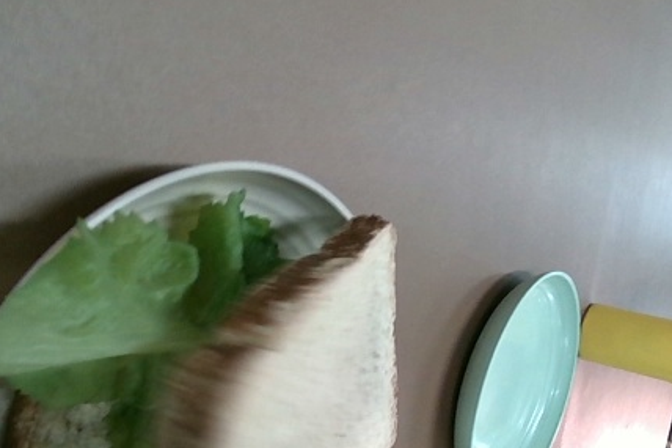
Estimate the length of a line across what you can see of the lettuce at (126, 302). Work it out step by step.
Actual size ≈ 8.7 cm
Endpoints: (58, 410), (194, 196)
Apparent size = √((194 − 58)² + (410 − 196)²) = 254 px
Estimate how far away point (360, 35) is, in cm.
29.2
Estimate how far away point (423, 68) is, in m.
0.338
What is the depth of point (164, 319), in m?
0.177
